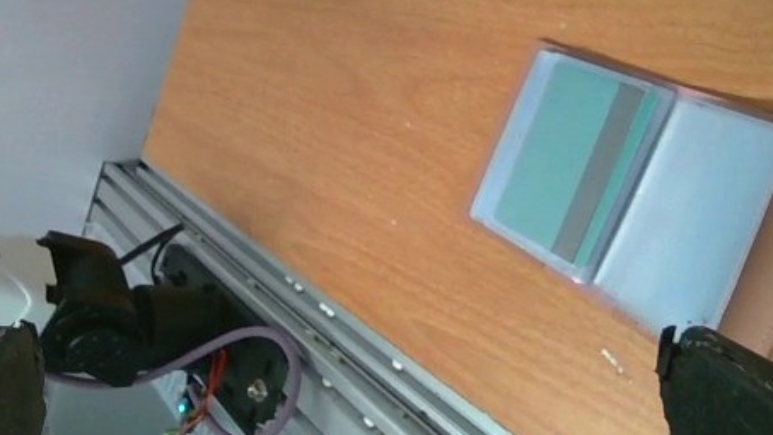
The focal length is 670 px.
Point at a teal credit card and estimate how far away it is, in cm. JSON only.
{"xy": [582, 125], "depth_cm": 31.3}
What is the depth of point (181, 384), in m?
0.548
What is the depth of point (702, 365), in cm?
8.2
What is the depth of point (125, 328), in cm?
43.6
